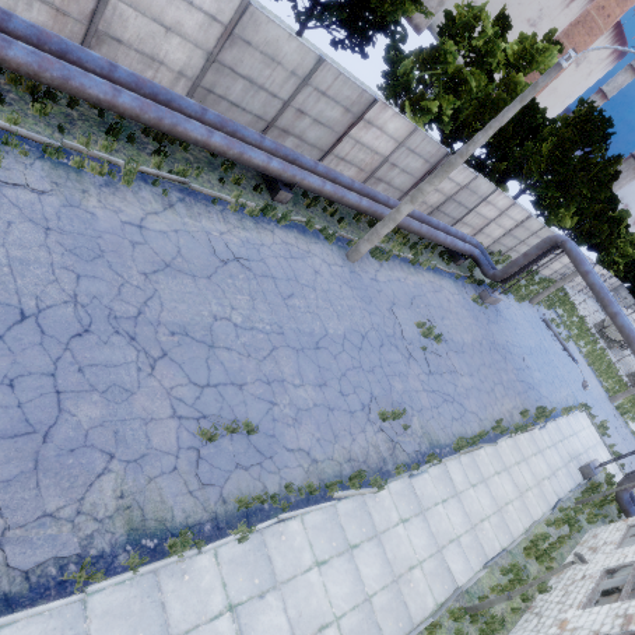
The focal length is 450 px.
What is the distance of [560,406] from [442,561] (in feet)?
53.8

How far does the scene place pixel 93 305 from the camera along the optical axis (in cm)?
886

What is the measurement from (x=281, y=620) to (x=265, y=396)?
4.40 metres

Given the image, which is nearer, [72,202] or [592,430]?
[72,202]

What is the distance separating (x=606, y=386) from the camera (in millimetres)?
32447

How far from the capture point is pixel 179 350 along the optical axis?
9497 millimetres

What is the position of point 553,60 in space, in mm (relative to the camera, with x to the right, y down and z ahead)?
(14846, -16002, 27706)

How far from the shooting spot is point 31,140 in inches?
404

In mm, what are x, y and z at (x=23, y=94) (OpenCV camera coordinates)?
(-6401, -4861, 10886)

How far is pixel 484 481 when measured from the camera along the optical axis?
14.1 m

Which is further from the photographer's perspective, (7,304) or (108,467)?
(7,304)

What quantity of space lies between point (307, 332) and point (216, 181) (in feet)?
17.5

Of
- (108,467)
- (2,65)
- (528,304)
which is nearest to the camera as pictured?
(108,467)

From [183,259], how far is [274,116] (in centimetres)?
784

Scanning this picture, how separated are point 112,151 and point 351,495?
10.1m

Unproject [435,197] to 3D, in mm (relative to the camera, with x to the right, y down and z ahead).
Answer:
(6390, -6316, 23773)

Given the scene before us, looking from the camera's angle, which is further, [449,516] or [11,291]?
[449,516]

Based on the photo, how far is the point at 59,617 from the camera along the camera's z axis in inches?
231

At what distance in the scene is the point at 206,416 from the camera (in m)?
8.98

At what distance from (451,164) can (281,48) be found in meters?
6.20

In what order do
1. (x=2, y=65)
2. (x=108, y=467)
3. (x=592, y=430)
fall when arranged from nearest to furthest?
(x=108, y=467)
(x=2, y=65)
(x=592, y=430)

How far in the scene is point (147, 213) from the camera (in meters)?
11.2

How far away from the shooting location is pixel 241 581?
24.6 ft
